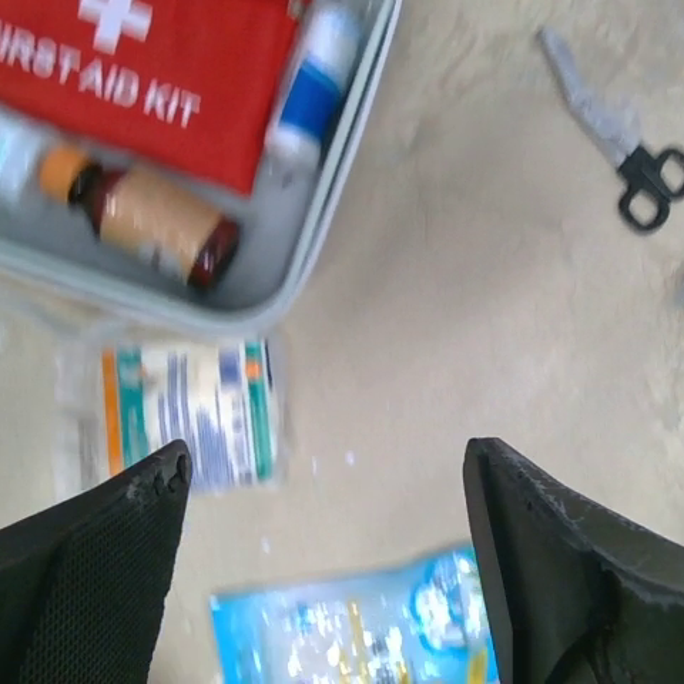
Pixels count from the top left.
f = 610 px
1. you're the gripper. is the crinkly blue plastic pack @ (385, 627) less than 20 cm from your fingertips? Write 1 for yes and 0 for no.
0
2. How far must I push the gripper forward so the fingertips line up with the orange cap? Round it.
about 19 cm
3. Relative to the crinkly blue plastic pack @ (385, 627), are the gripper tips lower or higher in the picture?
higher
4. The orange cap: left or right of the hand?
left
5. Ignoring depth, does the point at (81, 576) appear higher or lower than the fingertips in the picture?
lower
